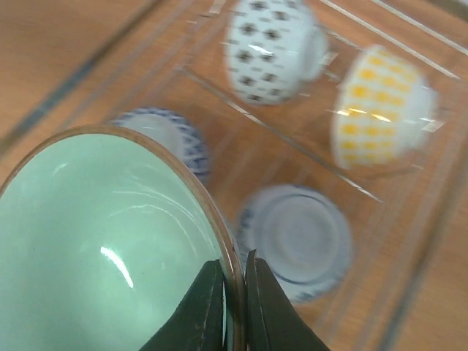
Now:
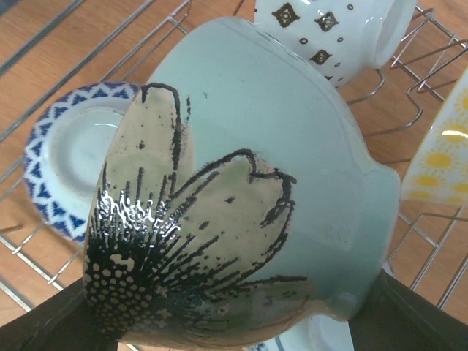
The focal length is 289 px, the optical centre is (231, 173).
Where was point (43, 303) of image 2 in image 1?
on the gripper
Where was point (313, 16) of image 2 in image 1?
[262, 55]
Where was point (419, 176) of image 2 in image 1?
[343, 142]
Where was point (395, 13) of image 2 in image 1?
[311, 49]
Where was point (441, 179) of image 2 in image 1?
[356, 142]
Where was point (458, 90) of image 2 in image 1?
[350, 86]
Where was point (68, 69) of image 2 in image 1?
[114, 106]
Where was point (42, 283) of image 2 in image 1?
hidden
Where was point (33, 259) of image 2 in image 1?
hidden
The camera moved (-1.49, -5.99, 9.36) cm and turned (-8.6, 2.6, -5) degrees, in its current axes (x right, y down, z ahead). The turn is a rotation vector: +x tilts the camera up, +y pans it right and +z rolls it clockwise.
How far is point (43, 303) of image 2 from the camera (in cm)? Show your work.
In image 1: it moves with the camera, so can't triangulate
Depth by eye ≈ 6.2 cm
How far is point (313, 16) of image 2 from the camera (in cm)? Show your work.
In image 1: (262, 55)
Lens distortion: small
Without the rotation = (262, 55) rotated by (8.6, -2.6, 5) degrees = (264, 4)
Parallax in x = 264 − 313 = -49 px
Pixels from centre = 264 − 231 = 33 px
Depth = (focal length × move right − pixels from centre × move ahead) ÷ parallax = (289 × (-1.49) − 33 × 9.36) ÷ (-49) = (-430.61 − 308.88) ÷ (-49) = -739.49 ÷ (-49) = 15.1 cm
